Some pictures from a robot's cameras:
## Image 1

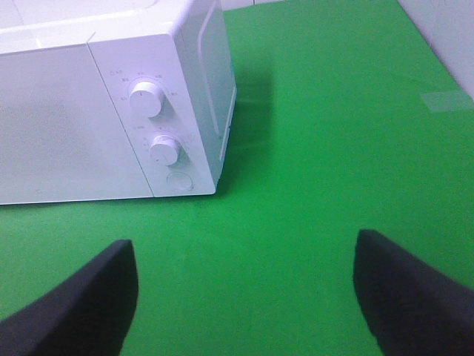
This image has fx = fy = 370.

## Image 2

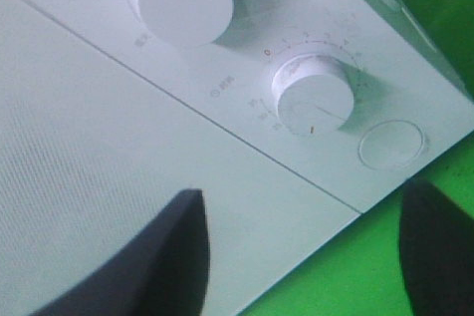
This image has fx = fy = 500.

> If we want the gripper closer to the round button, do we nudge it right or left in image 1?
left
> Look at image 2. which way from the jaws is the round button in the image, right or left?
right
